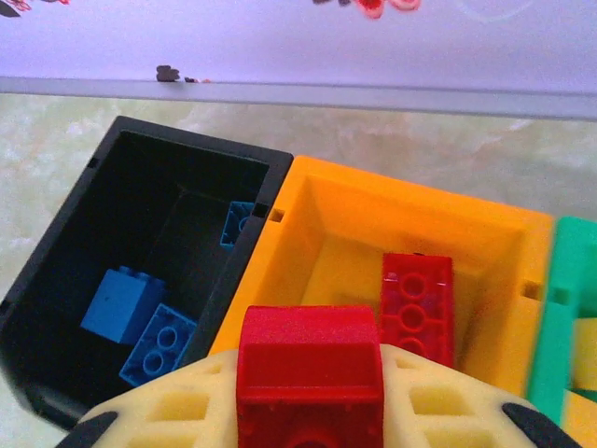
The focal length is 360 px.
Out of the surface at <183, 408> and the surface at <226, 252>, the one further from the camera is the surface at <226, 252>.
Out of the surface at <36, 324> and the surface at <457, 207>, the one further from the camera is the surface at <36, 324>.
Out of the surface at <56, 164> and the surface at <335, 133>, the one further from the camera is the surface at <56, 164>.
In this image, the depth of the surface at <474, 393> is roughly 6.6 cm.
The 3D distance between the surface at <474, 393> and the surface at <36, 324> comes to 22.4 cm.
